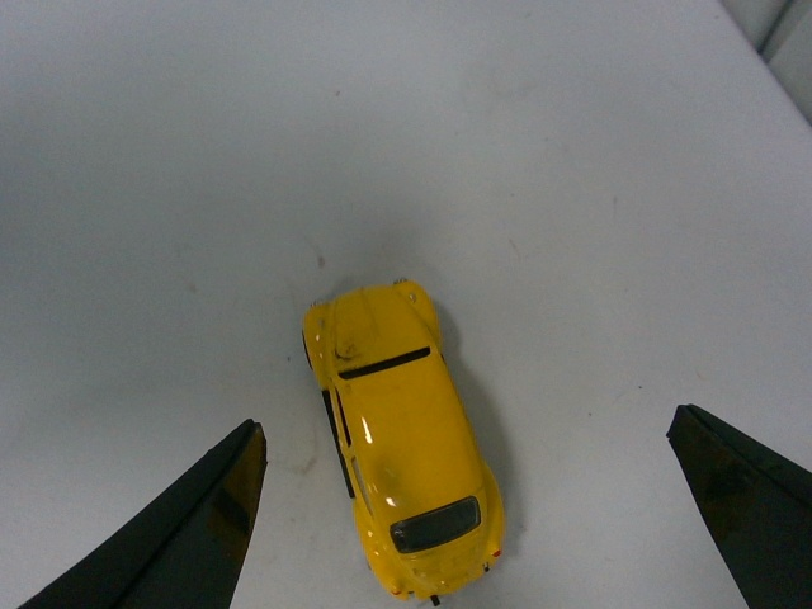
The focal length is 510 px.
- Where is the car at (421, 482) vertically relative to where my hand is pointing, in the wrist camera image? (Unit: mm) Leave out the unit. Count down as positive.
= 52
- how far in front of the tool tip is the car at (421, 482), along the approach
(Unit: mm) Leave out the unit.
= 31
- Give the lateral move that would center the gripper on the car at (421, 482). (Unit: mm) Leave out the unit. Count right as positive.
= -3
